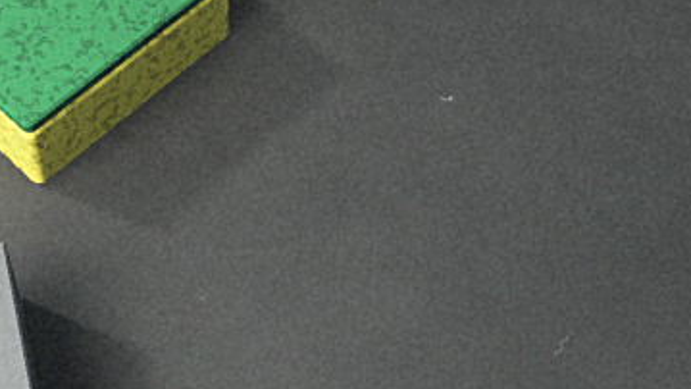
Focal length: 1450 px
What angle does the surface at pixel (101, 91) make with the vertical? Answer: 1 deg
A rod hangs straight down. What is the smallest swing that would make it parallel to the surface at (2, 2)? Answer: 90 deg
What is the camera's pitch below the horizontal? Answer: 59 deg
